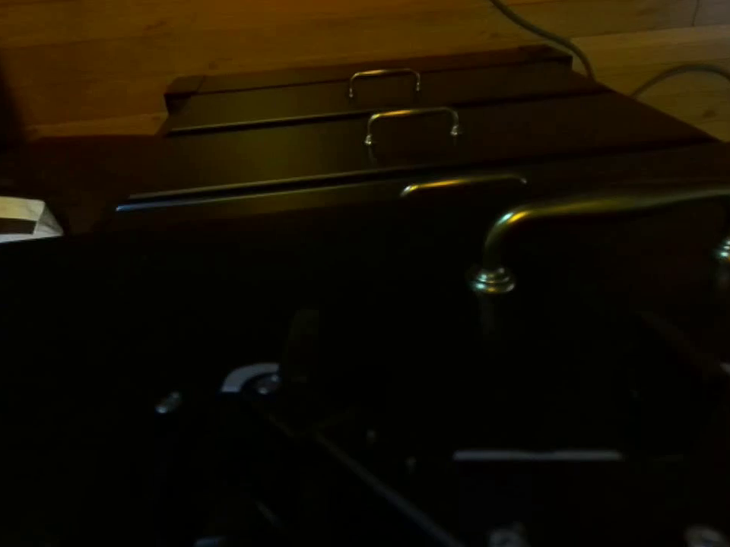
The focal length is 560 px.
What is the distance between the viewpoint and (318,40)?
0.999 m

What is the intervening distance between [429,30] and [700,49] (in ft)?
1.797

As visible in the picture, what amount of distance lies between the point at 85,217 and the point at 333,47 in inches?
22.41

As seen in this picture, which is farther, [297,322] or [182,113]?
[182,113]

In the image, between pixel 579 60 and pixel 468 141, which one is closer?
pixel 468 141

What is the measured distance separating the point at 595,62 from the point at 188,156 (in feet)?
2.736

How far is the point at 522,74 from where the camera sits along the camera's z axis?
2.915 ft

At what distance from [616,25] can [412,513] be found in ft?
3.921

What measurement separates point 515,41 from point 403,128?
508 mm

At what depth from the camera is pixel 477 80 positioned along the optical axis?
0.862 metres

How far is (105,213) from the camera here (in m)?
0.513

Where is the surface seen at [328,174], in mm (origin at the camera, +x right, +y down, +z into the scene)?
(-36, -100, 561)

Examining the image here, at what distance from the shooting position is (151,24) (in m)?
0.950

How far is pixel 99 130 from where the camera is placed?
102.0 centimetres

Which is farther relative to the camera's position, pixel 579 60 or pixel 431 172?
pixel 579 60

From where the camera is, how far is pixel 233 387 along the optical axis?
0.116 meters

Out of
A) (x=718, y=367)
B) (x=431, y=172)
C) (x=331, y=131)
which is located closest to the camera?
(x=718, y=367)

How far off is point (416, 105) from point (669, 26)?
64.6cm

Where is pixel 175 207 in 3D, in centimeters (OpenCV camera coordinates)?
(-17.6, -6.2, 51.8)

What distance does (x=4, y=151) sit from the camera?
3.077ft

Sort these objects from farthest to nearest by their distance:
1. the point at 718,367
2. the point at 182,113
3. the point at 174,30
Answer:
the point at 174,30 → the point at 182,113 → the point at 718,367

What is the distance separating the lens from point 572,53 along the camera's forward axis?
1.068 metres

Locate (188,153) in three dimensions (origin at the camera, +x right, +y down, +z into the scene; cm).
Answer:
(-20.3, -13.7, 64.0)
